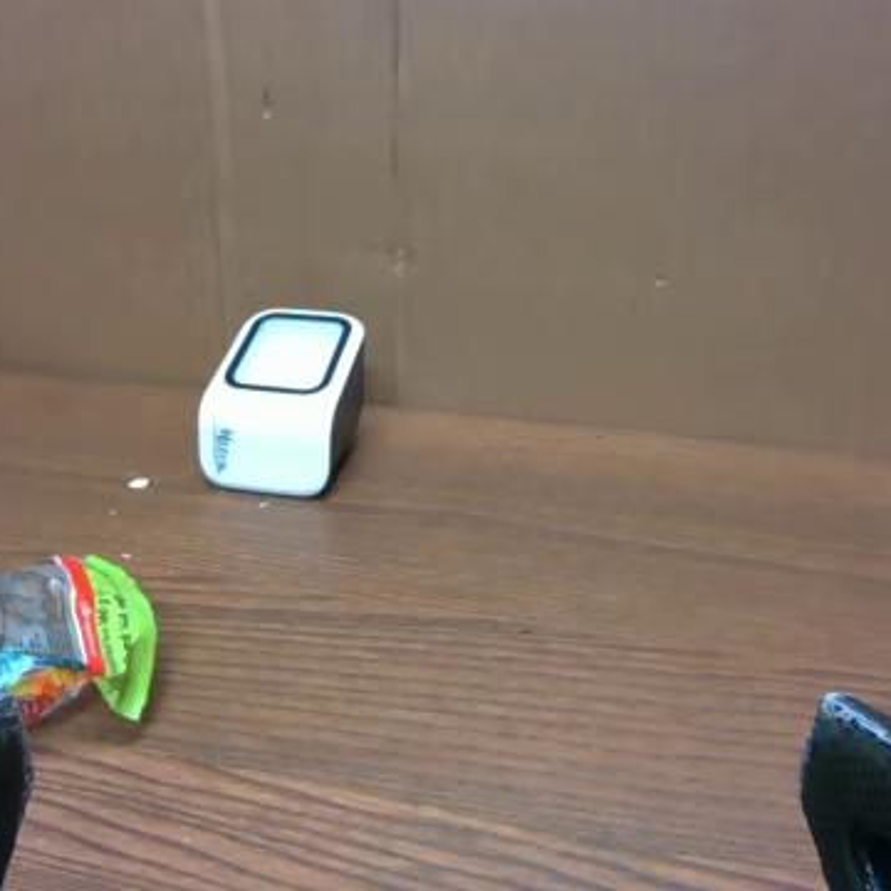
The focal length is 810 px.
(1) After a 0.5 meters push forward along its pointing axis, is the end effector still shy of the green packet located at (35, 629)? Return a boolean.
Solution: False
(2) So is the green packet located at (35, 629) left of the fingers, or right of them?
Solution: left
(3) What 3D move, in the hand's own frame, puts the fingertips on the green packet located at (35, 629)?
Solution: Left 0.158 meters, then down 0.138 meters, then forward 0.198 meters
